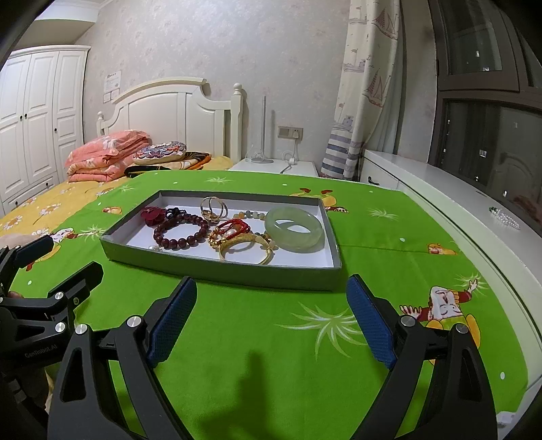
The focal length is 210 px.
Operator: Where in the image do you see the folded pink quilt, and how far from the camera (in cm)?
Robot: x=105, y=152, 103 cm
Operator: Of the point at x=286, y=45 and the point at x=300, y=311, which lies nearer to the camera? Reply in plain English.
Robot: Closer: the point at x=300, y=311
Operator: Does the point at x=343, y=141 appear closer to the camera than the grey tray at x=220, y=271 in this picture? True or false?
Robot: False
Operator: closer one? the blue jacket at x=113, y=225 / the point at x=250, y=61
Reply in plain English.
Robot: I'd need a view that shows the blue jacket, and this one doesn't.
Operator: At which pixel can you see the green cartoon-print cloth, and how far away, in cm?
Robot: x=271, y=338, 15 cm
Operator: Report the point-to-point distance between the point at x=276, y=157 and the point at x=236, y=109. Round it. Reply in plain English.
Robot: 46 cm
